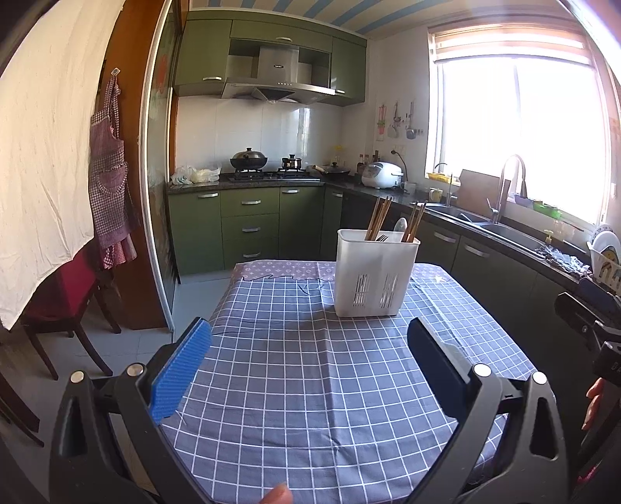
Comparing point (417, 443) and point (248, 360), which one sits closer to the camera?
point (417, 443)

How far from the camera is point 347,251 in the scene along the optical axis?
0.387 meters

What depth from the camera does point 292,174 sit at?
2.070m

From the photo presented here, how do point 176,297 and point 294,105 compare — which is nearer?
point 176,297

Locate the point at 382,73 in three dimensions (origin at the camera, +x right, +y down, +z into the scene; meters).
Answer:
(0.709, -1.735, 1.720)

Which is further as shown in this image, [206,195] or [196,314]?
[206,195]

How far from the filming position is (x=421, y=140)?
1592 mm

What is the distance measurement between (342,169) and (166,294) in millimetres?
1800

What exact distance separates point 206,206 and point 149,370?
177.4 cm

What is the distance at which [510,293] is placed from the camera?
2.218ft

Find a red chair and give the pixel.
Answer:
(66, 298)

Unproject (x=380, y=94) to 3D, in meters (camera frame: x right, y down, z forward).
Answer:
(0.685, -1.521, 1.823)

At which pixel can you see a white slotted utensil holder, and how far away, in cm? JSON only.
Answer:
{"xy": [375, 275], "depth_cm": 40.8}

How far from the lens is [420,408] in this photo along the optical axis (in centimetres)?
24.8

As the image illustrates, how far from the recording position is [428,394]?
269 millimetres

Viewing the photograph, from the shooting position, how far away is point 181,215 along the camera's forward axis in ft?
5.208

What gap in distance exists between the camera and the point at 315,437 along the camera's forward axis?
0.219 metres

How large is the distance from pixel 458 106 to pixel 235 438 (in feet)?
6.963

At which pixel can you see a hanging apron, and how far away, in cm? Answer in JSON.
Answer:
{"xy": [110, 170], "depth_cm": 78.8}

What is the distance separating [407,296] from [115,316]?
1.697m

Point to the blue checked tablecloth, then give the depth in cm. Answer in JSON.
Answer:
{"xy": [333, 380], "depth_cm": 30.5}
